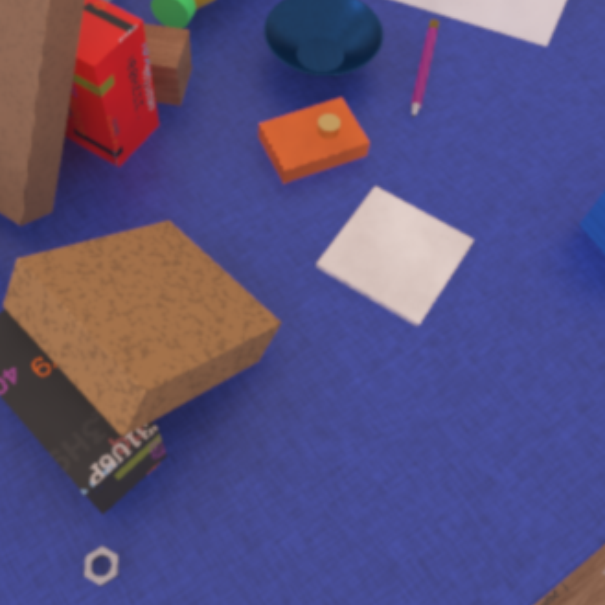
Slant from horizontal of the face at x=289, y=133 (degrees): 0
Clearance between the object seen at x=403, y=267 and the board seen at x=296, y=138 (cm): 2.8
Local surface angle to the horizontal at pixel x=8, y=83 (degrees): 60
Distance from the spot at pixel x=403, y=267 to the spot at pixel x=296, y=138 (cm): 11.4
